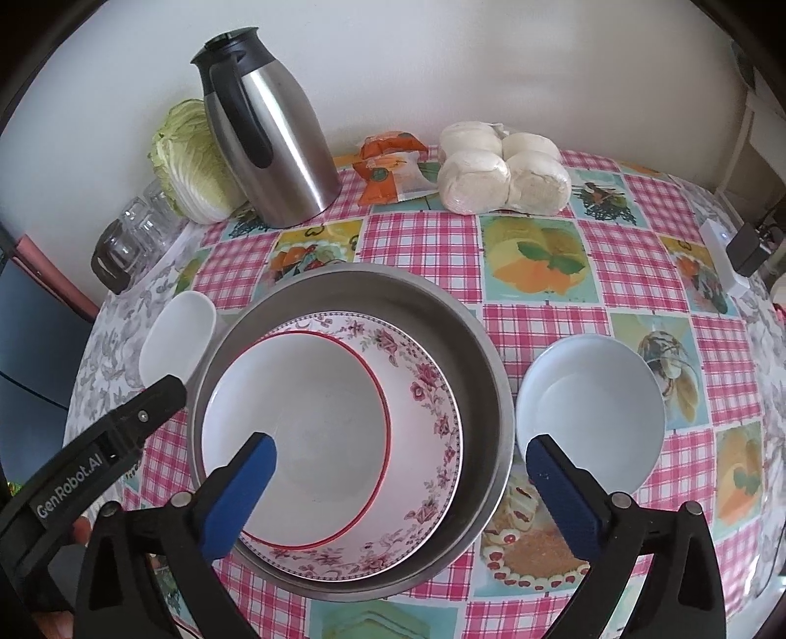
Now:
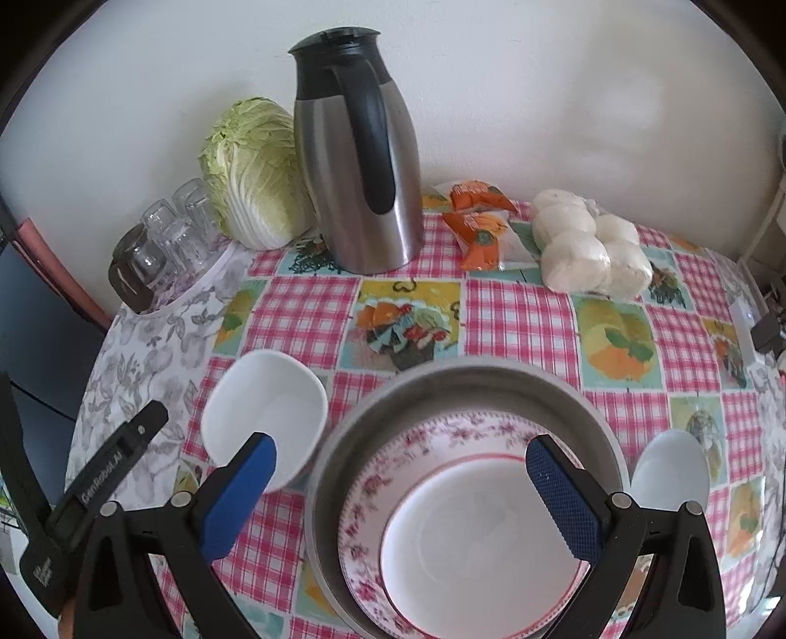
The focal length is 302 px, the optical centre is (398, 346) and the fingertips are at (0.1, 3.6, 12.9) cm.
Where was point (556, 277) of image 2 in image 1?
[450, 195]
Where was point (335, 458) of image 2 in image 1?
[212, 369]
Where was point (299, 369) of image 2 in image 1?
[207, 304]
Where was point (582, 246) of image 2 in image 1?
[471, 159]
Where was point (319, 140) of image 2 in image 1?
[224, 123]
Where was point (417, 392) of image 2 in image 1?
[289, 308]
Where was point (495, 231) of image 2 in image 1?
[392, 167]
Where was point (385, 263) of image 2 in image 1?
[302, 216]
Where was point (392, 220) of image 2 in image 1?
[298, 177]
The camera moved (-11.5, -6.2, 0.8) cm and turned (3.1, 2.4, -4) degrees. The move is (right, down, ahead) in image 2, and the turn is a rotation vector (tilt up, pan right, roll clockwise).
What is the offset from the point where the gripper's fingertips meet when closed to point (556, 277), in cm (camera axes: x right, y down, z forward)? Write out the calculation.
In image 1: (450, 195)
Lens distortion: too large to triangulate
Depth by eye ≈ 28.7 cm
Right of the camera ≈ 17.0 cm
Down from the camera ≈ -7.4 cm
Offset = (right, down, depth) - fingertips = (17.0, -7.4, 28.7) - (0.1, 3.6, 12.9) = (16.9, -11.0, 15.8) cm
Would the fingertips close on that exact spot? no
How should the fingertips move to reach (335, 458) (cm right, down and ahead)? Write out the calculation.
In image 1: (212, 369)
Lens distortion: too large to triangulate
Depth by eye ≈ 19.8 cm
Right of the camera ≈ -4.4 cm
Down from the camera ≈ 7.9 cm
Offset = (right, down, depth) - fingertips = (-4.4, 7.9, 19.8) - (0.1, 3.6, 12.9) = (-4.5, 4.3, 6.9) cm
Would the fingertips close on that exact spot? no
